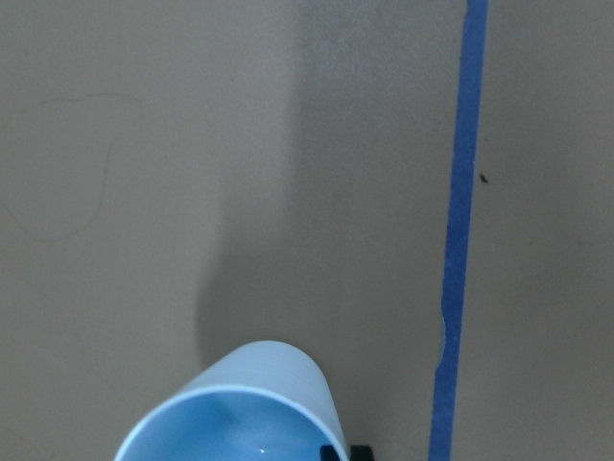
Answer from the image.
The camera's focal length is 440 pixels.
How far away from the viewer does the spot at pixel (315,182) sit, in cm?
Approximately 21.1cm

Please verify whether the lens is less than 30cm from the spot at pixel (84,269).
Yes

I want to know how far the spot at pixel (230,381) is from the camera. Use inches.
Approximately 6.0in

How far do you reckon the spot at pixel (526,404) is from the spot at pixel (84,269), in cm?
Approximately 22.5cm

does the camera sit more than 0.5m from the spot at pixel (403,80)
No

